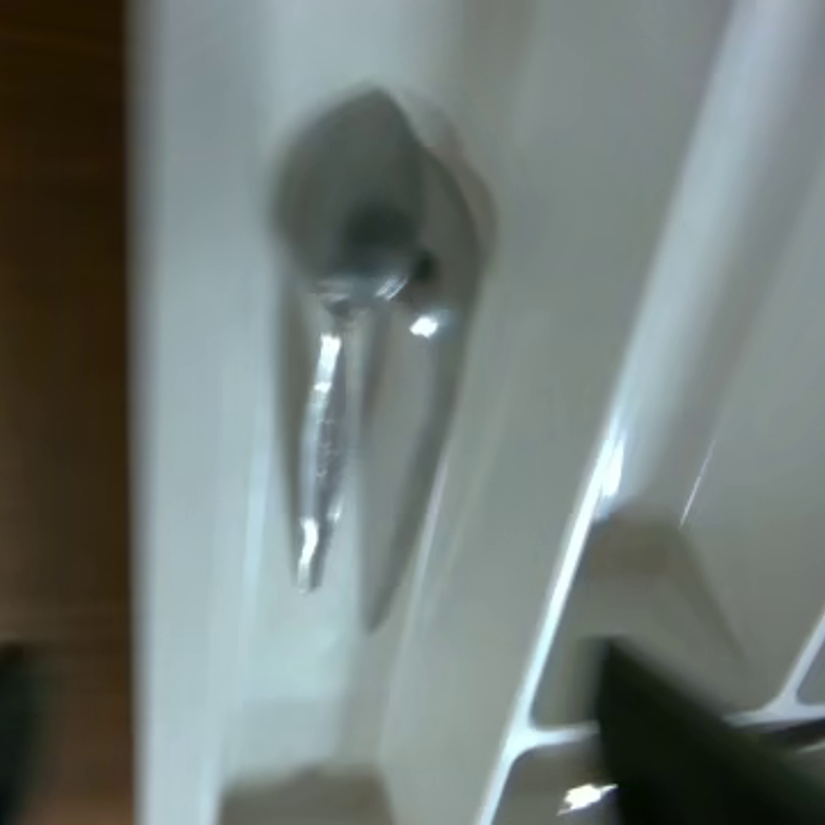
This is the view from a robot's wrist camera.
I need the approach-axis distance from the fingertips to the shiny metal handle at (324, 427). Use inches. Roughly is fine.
Something like 4 inches.
